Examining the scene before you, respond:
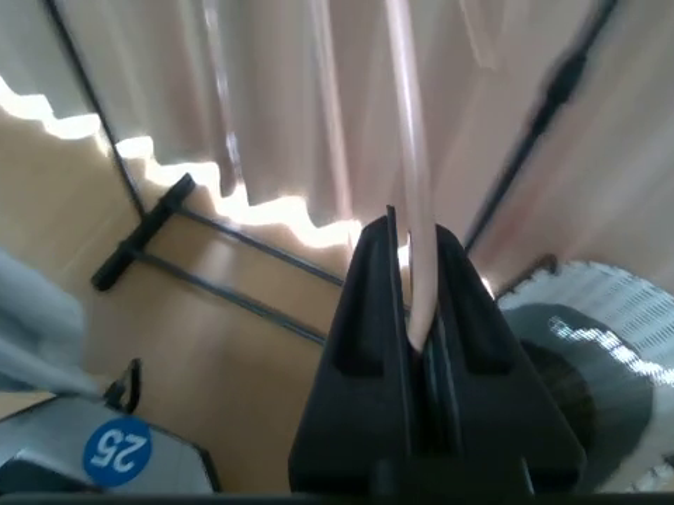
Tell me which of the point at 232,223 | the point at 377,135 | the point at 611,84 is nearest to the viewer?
the point at 611,84

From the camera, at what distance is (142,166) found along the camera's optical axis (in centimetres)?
119.9

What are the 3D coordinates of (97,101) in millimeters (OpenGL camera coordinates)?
(-529, 336, -1056)

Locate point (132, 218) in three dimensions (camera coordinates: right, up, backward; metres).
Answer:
(-0.502, 0.084, -1.172)

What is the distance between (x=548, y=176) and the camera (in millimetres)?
800

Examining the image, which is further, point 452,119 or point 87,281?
point 87,281

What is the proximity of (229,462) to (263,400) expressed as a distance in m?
0.14

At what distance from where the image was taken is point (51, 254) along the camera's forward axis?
1127 mm

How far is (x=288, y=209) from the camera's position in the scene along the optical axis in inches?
47.70

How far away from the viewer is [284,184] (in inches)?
44.90

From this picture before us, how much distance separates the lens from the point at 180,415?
99.4 cm

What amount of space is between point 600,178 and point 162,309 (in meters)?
0.96

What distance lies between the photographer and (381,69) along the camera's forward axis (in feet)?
2.42

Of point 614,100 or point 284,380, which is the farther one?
point 284,380

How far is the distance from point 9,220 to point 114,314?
0.36m

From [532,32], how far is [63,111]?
1167 millimetres

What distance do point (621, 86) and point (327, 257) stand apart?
75.4cm

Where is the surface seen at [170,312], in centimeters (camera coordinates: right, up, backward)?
(-38.3, -13.9, -109.1)

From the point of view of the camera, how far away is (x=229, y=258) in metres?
1.17

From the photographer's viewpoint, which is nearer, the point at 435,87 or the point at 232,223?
the point at 435,87

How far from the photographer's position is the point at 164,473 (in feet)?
2.39

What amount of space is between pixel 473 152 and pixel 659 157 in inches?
11.59

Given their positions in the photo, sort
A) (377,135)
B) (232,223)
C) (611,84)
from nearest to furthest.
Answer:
(611,84), (377,135), (232,223)
